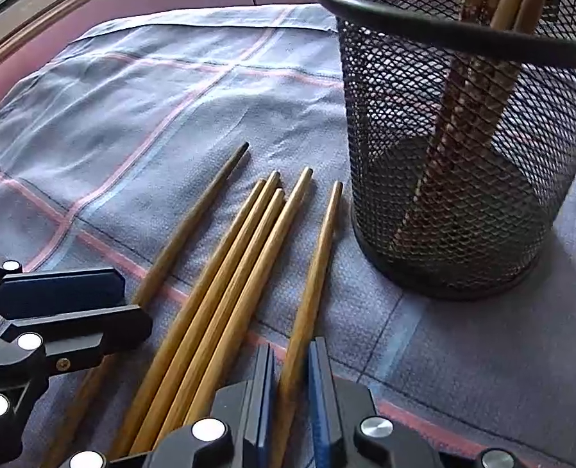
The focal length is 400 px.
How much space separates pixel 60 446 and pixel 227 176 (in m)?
0.14

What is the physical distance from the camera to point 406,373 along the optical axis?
0.12 m

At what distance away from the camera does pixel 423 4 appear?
0.373 ft

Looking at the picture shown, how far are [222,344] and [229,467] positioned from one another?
6.3cm

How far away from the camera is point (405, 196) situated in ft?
0.36

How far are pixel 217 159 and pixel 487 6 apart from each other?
14.4 centimetres

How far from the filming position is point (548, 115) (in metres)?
0.07

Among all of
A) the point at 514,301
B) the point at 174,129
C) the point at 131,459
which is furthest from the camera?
the point at 174,129

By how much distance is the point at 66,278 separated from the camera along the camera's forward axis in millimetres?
137

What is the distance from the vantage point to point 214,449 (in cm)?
7.2

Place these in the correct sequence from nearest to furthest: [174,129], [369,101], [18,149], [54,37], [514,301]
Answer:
[369,101] < [514,301] < [174,129] < [18,149] < [54,37]

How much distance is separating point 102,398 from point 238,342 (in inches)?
2.35

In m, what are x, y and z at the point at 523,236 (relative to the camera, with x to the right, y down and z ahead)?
(0.073, 0.000, 0.106)

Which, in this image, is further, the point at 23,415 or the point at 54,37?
the point at 54,37

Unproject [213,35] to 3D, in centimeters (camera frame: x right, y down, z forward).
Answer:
(-6.3, -16.8, 29.8)

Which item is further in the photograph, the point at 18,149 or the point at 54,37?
the point at 54,37

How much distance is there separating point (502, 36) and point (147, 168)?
18.9 centimetres

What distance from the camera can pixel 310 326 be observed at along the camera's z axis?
13.0cm

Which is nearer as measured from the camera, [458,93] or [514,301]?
[458,93]

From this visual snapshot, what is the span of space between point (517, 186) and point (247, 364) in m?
0.10

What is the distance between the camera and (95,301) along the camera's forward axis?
0.15 metres

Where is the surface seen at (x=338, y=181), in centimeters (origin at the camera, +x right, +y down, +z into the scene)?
(2.2, -2.3, 17.2)

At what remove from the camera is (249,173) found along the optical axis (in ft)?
0.61
